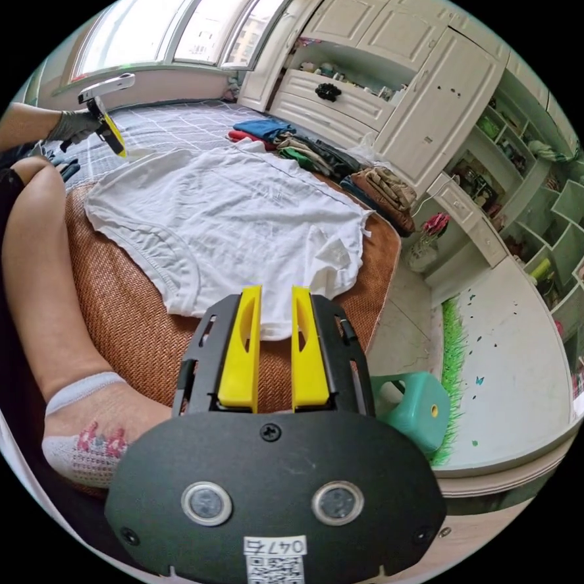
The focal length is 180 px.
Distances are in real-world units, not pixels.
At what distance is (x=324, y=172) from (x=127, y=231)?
712 millimetres

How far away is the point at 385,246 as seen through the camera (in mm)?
518

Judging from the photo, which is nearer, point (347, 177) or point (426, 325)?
point (347, 177)

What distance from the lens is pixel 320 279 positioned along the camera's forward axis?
0.28 meters

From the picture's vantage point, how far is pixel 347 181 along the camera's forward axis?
637 mm

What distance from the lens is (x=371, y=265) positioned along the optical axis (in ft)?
1.33

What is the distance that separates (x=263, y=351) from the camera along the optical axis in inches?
7.76

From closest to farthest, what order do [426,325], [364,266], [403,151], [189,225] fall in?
[189,225]
[364,266]
[403,151]
[426,325]

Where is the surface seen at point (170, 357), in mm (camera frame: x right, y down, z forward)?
(-118, 64, 151)

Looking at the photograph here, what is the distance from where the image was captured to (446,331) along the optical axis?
1091mm

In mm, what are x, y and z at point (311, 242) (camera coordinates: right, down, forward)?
(37, -95, 347)

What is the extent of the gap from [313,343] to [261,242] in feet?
0.82

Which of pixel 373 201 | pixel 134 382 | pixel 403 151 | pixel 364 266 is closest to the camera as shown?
pixel 134 382

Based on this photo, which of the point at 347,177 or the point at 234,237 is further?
the point at 347,177

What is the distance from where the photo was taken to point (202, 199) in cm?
30.6

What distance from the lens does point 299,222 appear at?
1.237ft

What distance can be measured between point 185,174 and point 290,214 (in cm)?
26.7

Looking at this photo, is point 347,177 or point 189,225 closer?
point 189,225

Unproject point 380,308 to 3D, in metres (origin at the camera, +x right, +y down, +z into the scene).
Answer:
(0.174, 0.032, 0.341)

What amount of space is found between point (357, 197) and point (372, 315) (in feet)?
1.76

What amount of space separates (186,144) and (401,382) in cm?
125.8

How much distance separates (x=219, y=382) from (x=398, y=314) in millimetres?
1320

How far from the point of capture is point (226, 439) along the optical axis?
4.0 cm
